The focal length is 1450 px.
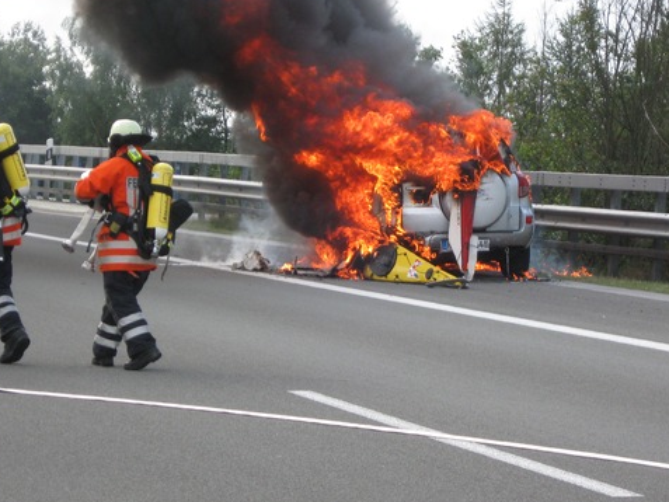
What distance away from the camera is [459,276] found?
15834 mm

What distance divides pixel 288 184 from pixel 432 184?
2531 millimetres

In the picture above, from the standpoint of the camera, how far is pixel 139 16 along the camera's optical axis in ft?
68.6

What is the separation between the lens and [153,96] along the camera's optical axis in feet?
160

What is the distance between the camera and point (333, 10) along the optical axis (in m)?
20.3

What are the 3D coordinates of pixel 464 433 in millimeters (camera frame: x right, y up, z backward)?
(695, -975, -7755)

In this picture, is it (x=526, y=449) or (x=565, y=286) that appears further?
(x=565, y=286)

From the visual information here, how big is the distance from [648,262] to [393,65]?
13.5 feet

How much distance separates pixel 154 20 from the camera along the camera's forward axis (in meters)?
20.7

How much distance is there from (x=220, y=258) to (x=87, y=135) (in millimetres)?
41540

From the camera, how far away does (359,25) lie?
2018 centimetres

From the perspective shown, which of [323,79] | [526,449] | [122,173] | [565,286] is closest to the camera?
[526,449]

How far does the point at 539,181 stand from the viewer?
18530mm

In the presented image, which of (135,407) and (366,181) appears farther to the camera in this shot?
(366,181)

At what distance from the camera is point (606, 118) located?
72.5 feet

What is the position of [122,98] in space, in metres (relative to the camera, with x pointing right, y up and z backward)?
(-7.99, 5.74, -55.07)

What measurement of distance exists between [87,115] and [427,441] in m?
52.4

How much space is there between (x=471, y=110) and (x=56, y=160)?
1030 inches

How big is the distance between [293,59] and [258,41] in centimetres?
73

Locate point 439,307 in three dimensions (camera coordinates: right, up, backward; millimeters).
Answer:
(987, -533, -13637)

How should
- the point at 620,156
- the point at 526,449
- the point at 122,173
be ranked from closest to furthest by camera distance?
1. the point at 526,449
2. the point at 122,173
3. the point at 620,156

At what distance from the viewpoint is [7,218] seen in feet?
32.4

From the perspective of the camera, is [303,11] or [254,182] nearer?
[303,11]
